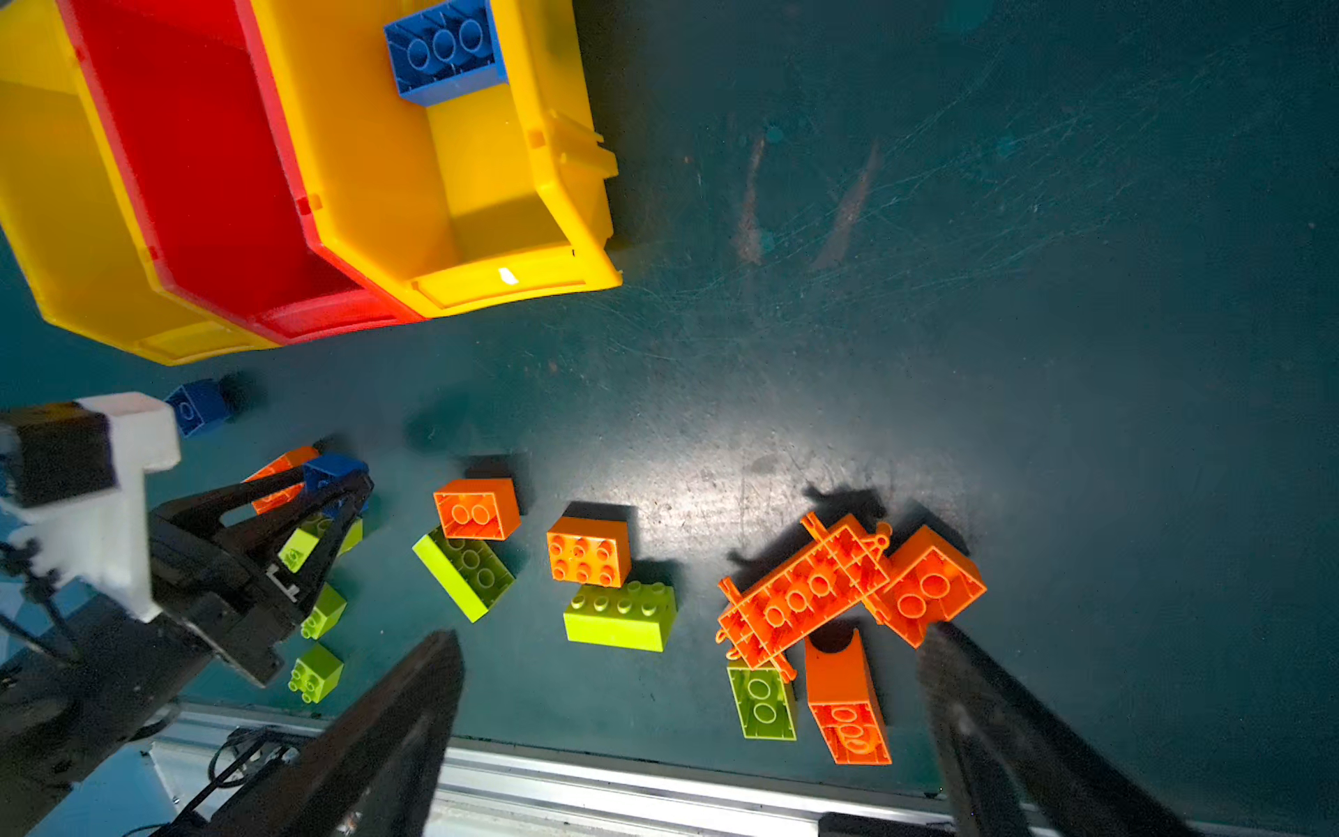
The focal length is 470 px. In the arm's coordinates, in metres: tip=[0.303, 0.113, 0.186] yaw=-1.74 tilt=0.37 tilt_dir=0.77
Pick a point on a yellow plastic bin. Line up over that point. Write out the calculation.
Yellow plastic bin: at (146, 323)
Where the gripper would land: (762, 403)
Gap right in the image ≈ -0.415 m
Gap up in the image ≈ 0.032 m
Image right, in the arm's axes = (cos(yaw), sin(yaw)) = (cos(-1.74), sin(-1.74)) = (-0.168, -0.986)
Image up, in the arm's axes = (-sin(yaw), cos(yaw)) = (0.986, -0.168)
Move = gap right * image right + gap up * image up = -0.415 * (-0.168, -0.986) + 0.032 * (0.986, -0.168) = (0.101, 0.404) m
Target = tip + move = (0.303, 0.113) + (0.101, 0.404) = (0.404, 0.517) m
Distance to move = sqrt(0.101^2 + 0.404^2) = 0.416 m
Lined up before moving (within 0.02 m)? 0.416 >= 0.02, so no
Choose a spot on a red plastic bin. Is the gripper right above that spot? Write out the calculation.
Red plastic bin: at (164, 59)
Where the gripper would land: (762, 403)
Gap right in the image ≈ -0.320 m
Gap up in the image ≈ 0.170 m
Image right, in the arm's axes = (cos(yaw), sin(yaw)) = (cos(-1.74), sin(-1.74)) = (-0.168, -0.986)
Image up, in the arm's axes = (-sin(yaw), cos(yaw)) = (0.986, -0.168)
Move = gap right * image right + gap up * image up = -0.320 * (-0.168, -0.986) + 0.170 * (0.986, -0.168) = (0.221, 0.287) m
Target = tip + move = (0.303, 0.113) + (0.221, 0.287) = (0.524, 0.400) m
Distance to move = sqrt(0.221^2 + 0.287^2) = 0.362 m
Lined up (within 0.02 m)? 0.362 >= 0.02, so no
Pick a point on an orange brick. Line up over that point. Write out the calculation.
Orange brick: at (476, 503)
Where the gripper would land: (762, 403)
Gap right in the image ≈ -0.179 m
Gap up in the image ≈ -0.073 m
Image right, in the arm's axes = (cos(yaw), sin(yaw)) = (cos(-1.74), sin(-1.74)) = (-0.168, -0.986)
Image up, in the arm's axes = (-sin(yaw), cos(yaw)) = (0.986, -0.168)
Move = gap right * image right + gap up * image up = -0.179 * (-0.168, -0.986) + (-0.073) * (0.986, -0.168) = (-0.042, 0.189) m
Target = tip + move = (0.303, 0.113) + (-0.042, 0.189) = (0.261, 0.302) m
Distance to move = sqrt((-0.042)^2 + 0.189^2) = 0.194 m
Lined up before moving (within 0.02 m)? 0.194 >= 0.02, so no
